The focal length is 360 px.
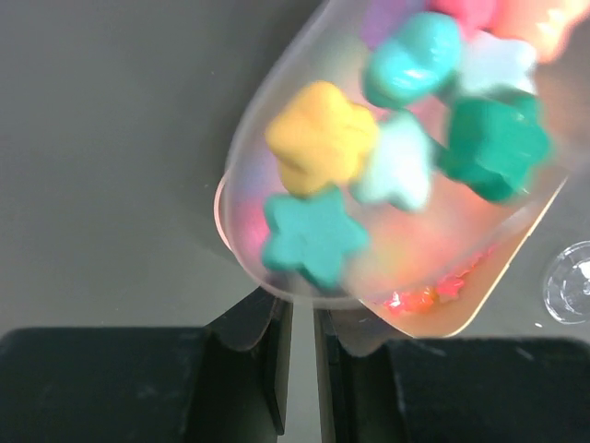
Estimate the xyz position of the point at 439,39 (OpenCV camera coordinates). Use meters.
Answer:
(0.028, -0.037, 0.072)

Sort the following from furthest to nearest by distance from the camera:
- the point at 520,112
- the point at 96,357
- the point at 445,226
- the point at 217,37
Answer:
1. the point at 445,226
2. the point at 217,37
3. the point at 520,112
4. the point at 96,357

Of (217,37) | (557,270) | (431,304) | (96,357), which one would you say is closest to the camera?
(96,357)

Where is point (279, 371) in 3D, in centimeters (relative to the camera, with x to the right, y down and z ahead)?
(-0.5, 3.7, 8.8)

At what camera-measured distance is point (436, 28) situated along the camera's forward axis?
7.2cm

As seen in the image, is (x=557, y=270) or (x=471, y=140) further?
(x=557, y=270)

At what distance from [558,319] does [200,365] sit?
0.393 meters

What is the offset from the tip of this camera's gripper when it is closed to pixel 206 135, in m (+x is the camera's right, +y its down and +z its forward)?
(-0.065, -0.079, 0.097)

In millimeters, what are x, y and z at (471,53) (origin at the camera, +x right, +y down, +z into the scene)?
(39, -38, 80)

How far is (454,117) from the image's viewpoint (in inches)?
2.95

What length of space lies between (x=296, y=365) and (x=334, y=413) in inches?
9.61

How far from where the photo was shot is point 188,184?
0.824 feet

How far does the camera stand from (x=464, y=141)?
0.239 feet

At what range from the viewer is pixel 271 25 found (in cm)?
24.0

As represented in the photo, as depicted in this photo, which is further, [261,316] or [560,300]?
[560,300]

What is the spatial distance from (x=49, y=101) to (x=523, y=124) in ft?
0.862

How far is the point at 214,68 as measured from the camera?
239 millimetres

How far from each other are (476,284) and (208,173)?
0.700 feet

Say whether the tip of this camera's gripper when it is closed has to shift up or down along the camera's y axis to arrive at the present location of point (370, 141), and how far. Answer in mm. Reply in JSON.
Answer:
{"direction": "up", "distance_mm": 36}

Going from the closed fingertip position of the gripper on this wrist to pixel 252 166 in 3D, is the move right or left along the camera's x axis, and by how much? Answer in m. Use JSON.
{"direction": "left", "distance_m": 0.032}

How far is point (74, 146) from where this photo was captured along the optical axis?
0.768ft

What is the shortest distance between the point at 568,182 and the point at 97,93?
1.211ft

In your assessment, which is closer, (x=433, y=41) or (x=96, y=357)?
(x=96, y=357)

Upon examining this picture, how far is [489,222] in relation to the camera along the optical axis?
259 mm

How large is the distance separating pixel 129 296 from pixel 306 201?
9.03 inches

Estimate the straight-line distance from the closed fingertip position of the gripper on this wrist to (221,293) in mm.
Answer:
140

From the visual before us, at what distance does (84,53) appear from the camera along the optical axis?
22.4 cm
